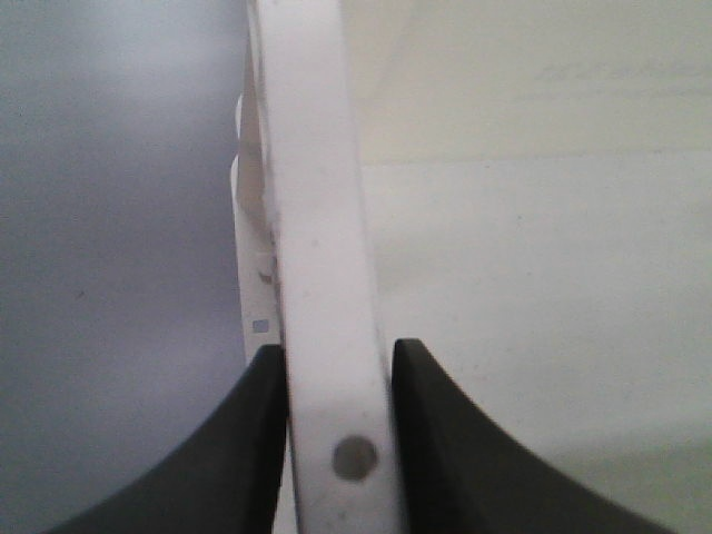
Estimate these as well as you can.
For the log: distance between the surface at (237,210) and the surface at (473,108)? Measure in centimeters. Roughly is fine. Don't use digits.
eighteen centimetres

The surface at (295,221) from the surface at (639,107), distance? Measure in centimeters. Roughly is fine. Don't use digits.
twenty-eight centimetres

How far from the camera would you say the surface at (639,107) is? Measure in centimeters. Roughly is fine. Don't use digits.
thirty centimetres

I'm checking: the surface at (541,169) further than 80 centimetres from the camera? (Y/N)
N

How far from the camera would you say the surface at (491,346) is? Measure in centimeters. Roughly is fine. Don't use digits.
thirty-two centimetres

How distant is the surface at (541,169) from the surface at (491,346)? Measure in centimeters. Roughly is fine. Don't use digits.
twelve centimetres

